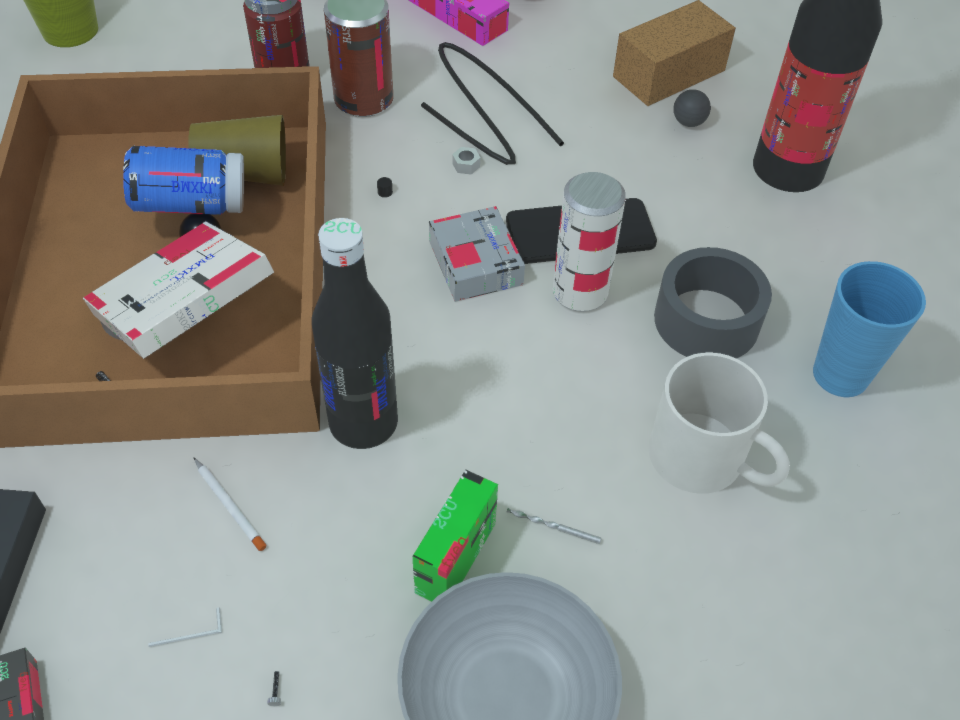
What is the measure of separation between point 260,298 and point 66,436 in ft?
0.703

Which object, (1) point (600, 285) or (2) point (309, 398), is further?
(1) point (600, 285)

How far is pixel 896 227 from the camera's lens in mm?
1063

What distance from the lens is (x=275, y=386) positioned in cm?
84.5

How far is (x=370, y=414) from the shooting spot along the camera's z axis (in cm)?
85.3

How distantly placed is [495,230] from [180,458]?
1.182 ft

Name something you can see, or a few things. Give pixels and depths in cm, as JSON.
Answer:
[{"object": "jar", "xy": [183, 180], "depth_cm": 95.7}, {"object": "can", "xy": [587, 240], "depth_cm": 90.7}]

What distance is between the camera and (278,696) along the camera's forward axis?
30.04 inches

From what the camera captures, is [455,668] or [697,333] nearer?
[455,668]

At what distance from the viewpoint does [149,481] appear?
0.868m

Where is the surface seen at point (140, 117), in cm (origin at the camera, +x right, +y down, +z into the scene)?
(-35.7, -25.5, 110.5)

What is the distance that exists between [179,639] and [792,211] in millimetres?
714

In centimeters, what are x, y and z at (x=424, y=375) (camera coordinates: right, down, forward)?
(-5.0, 1.4, 94.0)

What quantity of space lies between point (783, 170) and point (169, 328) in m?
0.626

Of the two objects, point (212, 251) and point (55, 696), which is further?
point (212, 251)

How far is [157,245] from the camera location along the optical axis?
1.024 metres

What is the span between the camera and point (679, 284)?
3.233 feet

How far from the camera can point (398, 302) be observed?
99.0 cm
